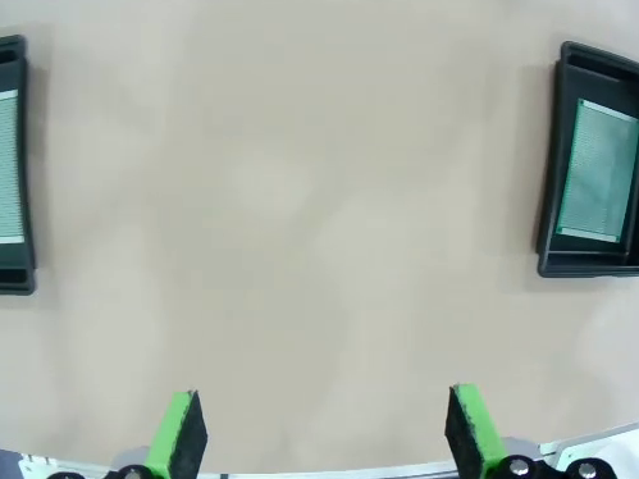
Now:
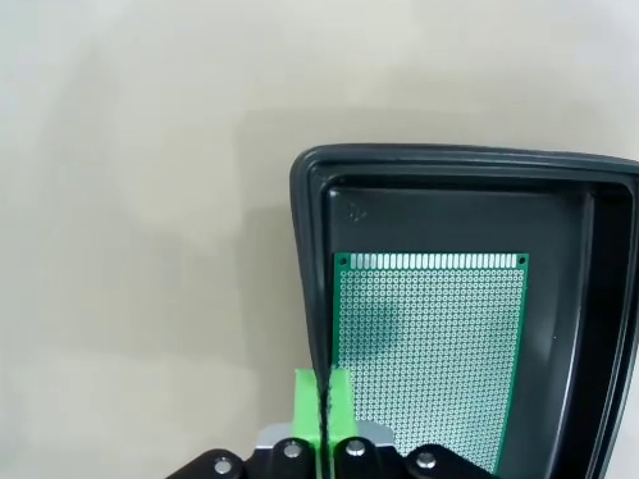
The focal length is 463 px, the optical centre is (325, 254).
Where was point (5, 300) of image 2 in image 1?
[310, 80]
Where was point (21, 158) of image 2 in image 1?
[331, 3]
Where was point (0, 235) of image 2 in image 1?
[312, 42]
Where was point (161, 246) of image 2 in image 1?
[412, 58]
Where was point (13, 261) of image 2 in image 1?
[320, 58]
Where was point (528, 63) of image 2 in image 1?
[570, 1]
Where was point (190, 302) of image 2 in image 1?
[423, 88]
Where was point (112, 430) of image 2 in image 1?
[366, 163]
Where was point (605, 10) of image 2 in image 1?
out of view
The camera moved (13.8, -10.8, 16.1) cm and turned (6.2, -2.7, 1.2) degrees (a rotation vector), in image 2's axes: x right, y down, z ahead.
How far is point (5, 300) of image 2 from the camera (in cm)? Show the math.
Same point in image 1: (310, 80)
Lens distortion: too large to triangulate
Estimated depth: about 16.4 cm
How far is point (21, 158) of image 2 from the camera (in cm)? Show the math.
Same point in image 1: (331, 3)
Lens distortion: too large to triangulate
Estimated depth: about 15.5 cm
